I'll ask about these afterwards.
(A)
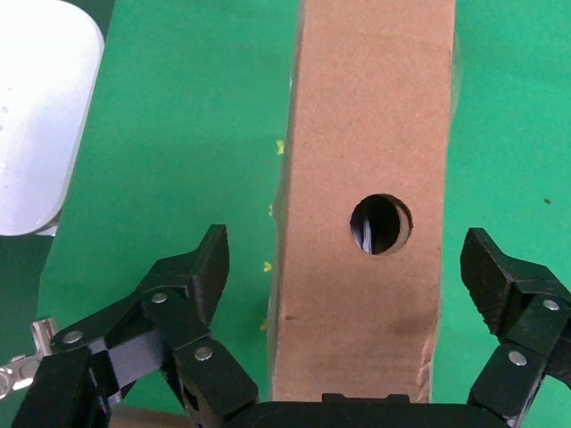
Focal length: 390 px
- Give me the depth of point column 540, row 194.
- about 37.5 cm
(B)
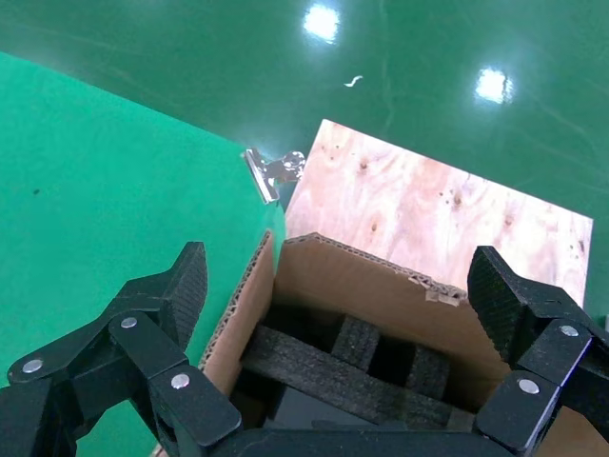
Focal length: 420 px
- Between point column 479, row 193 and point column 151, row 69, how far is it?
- about 46.1 cm
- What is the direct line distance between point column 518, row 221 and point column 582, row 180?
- about 13.0 cm
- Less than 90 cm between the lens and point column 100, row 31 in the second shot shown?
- yes
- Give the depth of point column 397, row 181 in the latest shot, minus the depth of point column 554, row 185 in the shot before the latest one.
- 15.3 cm
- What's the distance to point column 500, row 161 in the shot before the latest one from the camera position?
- about 38.0 cm
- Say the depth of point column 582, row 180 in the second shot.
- about 55.7 cm
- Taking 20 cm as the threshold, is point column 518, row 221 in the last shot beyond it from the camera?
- yes
